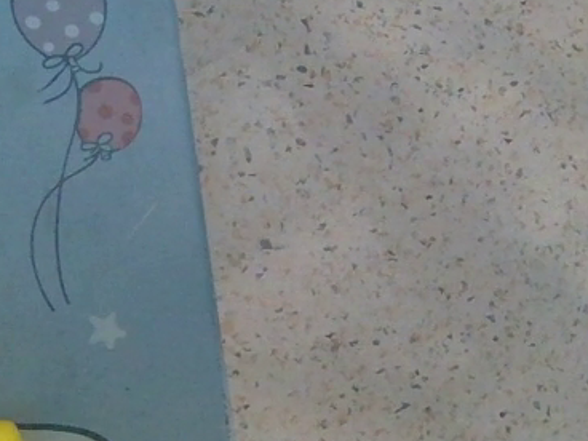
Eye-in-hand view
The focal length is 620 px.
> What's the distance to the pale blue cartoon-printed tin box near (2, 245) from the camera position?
About 0.101 meters.
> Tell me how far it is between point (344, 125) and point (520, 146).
About 0.070 meters.
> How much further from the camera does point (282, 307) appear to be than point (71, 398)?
About 0.090 meters.
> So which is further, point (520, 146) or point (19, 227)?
Point (520, 146).
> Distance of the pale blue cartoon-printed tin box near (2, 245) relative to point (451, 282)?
About 0.148 meters.
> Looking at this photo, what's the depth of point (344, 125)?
About 0.206 meters.
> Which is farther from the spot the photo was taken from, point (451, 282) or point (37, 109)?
Point (451, 282).
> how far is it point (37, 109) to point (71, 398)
About 0.048 meters.
